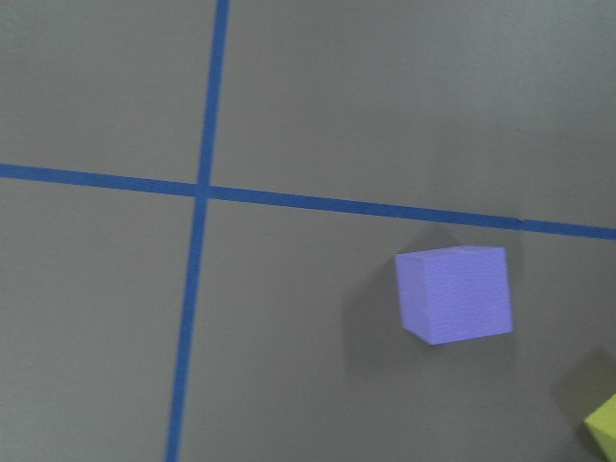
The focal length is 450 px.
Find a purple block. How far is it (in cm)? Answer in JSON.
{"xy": [452, 288], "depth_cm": 31.0}
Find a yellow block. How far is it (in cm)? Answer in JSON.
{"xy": [600, 423], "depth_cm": 37.7}
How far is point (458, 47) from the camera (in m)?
0.37
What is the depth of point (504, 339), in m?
0.38
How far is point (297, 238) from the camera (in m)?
0.36
